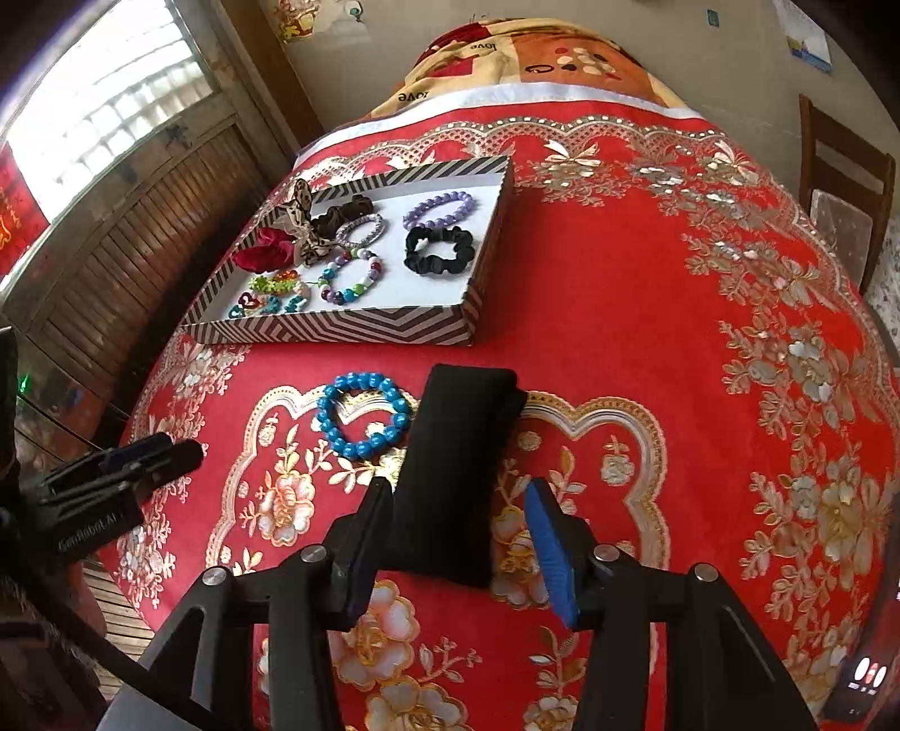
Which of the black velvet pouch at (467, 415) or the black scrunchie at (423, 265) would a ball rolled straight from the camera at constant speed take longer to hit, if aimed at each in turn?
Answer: the black scrunchie
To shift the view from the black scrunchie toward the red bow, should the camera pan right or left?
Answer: left
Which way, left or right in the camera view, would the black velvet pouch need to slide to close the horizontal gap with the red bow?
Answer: left
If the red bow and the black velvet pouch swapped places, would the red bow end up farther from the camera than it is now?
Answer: no
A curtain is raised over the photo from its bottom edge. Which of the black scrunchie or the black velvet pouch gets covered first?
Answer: the black velvet pouch
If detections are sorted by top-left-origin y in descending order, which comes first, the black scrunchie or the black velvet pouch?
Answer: the black velvet pouch
